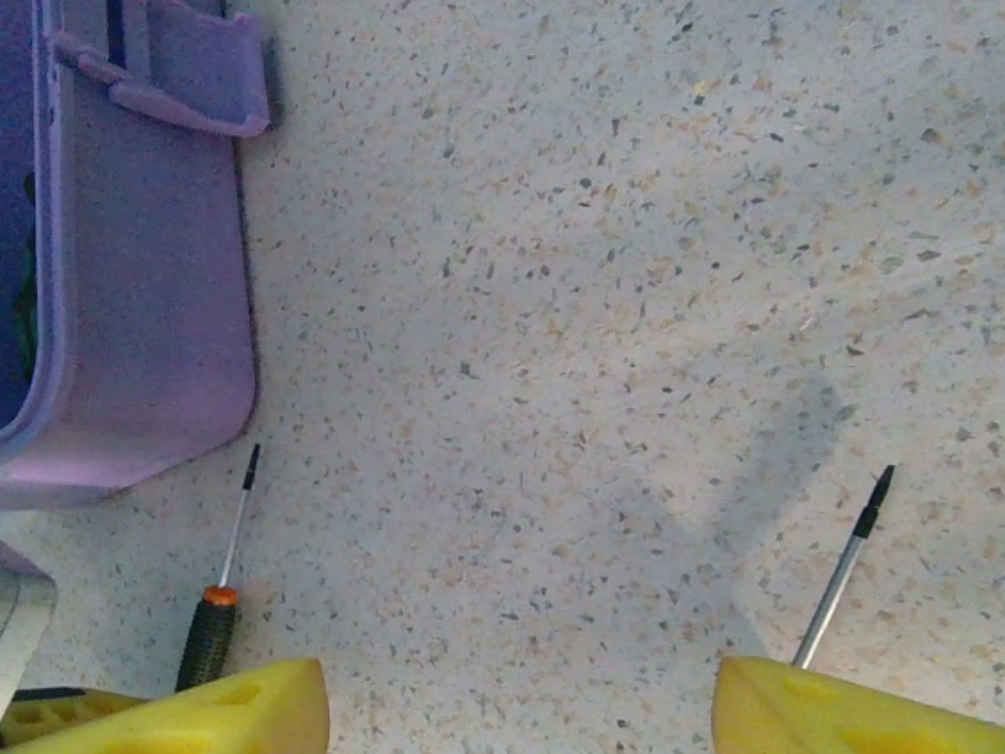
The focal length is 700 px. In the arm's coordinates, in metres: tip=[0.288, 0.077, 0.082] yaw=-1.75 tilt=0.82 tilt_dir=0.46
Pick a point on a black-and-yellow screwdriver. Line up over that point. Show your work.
Black-and-yellow screwdriver: pixel (214, 615)
Spot straight below the gripper: (697, 638)
Error right in the picture ≈ -0.158 m
Error up in the picture ≈ 0.000 m
Picture right, in the arm's axes = (cos(yaw), sin(yaw)) = (cos(-1.75), sin(-1.75)) = (-0.178, -0.984)
Picture up, in the arm's axes = (-sin(yaw), cos(yaw)) = (0.984, -0.178)
Move = error right × picture right + error up × picture up = -0.158 × (-0.178, -0.984) + 0.000 × (0.984, -0.178) = (0.028, 0.155) m
Goal = tip + move = (0.288, 0.077) + (0.028, 0.155) = (0.316, 0.232) m
Length of the move = √(0.028² + 0.155²) = 0.158 m
Lined up before the move (within 0.02 m)? 0.158 ≥ 0.02, so no
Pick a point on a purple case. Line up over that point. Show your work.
Purple case: pixel (123, 98)
Spot straight below the gripper: (697, 638)
Error right in the picture ≈ -0.156 m
Error up in the picture ≈ 0.162 m
Picture right, in the arm's axes = (cos(yaw), sin(yaw)) = (cos(-1.75), sin(-1.75)) = (-0.178, -0.984)
Picture up, in the arm's axes = (-sin(yaw), cos(yaw)) = (0.984, -0.178)
Move = error right × picture right + error up × picture up = -0.156 × (-0.178, -0.984) + 0.162 × (0.984, -0.178) = (0.187, 0.125) m
Goal = tip + move = (0.288, 0.077) + (0.187, 0.125) = (0.475, 0.202) m
Length of the move = √(0.187² + 0.125²) = 0.225 m
Lined up before the move (within 0.02 m)? 0.225 ≥ 0.02, so no
